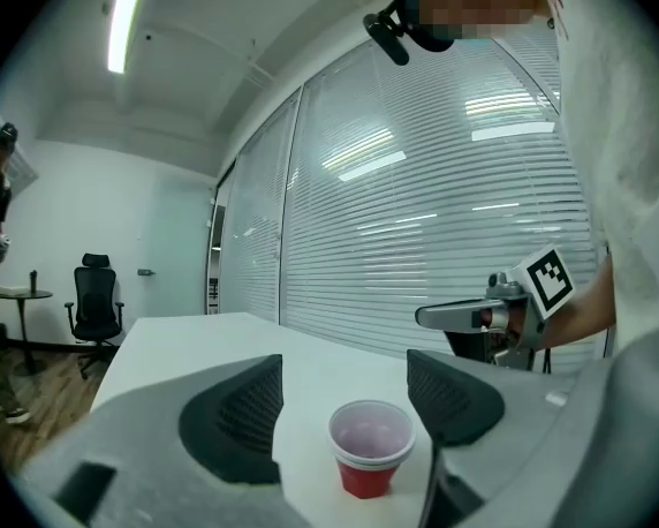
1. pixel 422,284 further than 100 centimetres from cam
no
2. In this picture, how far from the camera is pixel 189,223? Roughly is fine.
Estimated at 209 centimetres.
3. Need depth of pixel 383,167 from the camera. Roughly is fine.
Around 54 centimetres.
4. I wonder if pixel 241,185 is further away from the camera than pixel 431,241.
yes
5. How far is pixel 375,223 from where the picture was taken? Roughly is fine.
Maybe 54 centimetres.
